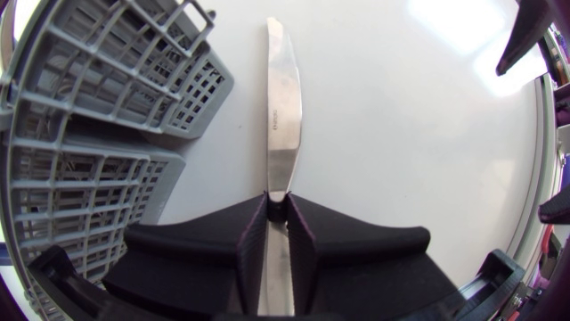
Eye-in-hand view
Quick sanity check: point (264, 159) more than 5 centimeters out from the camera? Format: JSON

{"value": true}

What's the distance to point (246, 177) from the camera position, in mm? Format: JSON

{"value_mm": 118}

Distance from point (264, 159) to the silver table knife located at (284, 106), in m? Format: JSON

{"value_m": 0.03}

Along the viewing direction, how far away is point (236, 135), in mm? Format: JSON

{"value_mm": 122}

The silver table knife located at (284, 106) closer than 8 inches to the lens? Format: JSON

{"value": true}

